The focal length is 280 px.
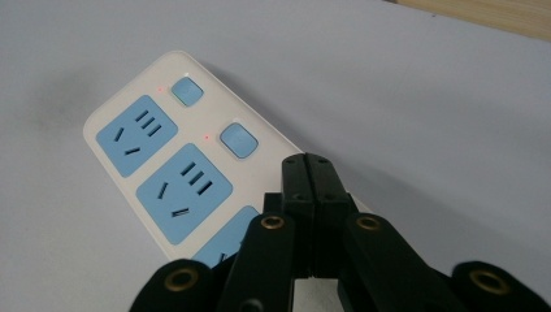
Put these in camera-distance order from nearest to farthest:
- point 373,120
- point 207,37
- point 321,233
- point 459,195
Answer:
point 321,233 < point 459,195 < point 373,120 < point 207,37

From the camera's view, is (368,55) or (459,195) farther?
(368,55)

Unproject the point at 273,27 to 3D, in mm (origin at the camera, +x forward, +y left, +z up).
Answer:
(187, 1, 85)

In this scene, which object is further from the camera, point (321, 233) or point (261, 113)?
point (261, 113)

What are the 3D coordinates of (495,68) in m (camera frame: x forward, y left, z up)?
(0.150, -0.118, 0.047)

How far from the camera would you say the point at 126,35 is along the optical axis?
0.21 metres

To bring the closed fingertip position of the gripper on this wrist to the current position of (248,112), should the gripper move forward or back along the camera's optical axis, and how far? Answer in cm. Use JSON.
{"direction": "forward", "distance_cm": 1.9}

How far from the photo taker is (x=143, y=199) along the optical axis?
0.12 metres

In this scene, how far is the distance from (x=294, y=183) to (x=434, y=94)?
0.370 ft

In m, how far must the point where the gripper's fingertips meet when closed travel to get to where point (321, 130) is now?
0.05

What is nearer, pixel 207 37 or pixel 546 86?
pixel 546 86

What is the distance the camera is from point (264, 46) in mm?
183

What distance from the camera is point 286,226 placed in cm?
6.9

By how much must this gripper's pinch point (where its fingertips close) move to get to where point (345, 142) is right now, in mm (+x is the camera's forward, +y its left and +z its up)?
(38, -28, 14)

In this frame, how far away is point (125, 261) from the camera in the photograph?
0.470 feet

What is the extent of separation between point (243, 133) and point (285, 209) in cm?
5.9

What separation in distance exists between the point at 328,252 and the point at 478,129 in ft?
0.38

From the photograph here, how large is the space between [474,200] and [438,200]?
0.02 metres

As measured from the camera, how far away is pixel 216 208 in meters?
0.12

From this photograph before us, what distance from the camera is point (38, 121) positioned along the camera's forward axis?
192 millimetres

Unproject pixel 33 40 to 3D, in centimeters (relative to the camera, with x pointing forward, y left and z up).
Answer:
(22.7, 19.6, 9.3)

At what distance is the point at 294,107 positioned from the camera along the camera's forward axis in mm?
163

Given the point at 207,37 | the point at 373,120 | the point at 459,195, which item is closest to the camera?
the point at 459,195

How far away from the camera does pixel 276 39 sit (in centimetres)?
18.3

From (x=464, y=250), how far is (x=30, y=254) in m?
0.22

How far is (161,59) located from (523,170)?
189mm

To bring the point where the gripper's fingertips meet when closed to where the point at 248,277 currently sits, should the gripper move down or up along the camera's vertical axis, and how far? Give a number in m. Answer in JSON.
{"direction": "down", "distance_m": 0.017}
